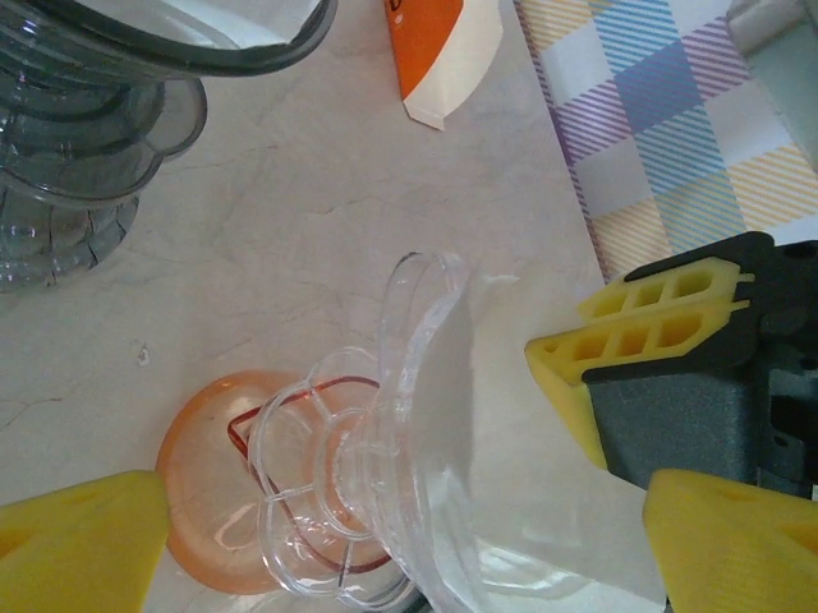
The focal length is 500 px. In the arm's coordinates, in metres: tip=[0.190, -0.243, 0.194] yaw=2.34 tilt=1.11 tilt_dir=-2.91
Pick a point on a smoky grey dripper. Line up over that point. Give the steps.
Smoky grey dripper: pixel (90, 128)
Spot straight below the gripper: (95, 517)
Offset right in the picture ≈ -0.055 m
Offset up in the picture ≈ 0.101 m
Picture right, in the arm's axes = (cos(yaw), sin(yaw)) = (cos(2.34), sin(2.34)) = (-0.696, 0.718)
Picture up, in the arm's axes = (-sin(yaw), cos(yaw)) = (-0.718, -0.696)
Move = offset right * picture right + offset up * picture up = -0.055 * (-0.696, 0.718) + 0.101 * (-0.718, -0.696) = (-0.034, -0.110) m
Target = tip + move = (0.190, -0.243) + (-0.034, -0.110) = (0.156, -0.353) m
Length of the move = sqrt((-0.034)^2 + (-0.110)^2) = 0.115 m
Lined up already (within 0.02 m)? 0.115 >= 0.02, so no
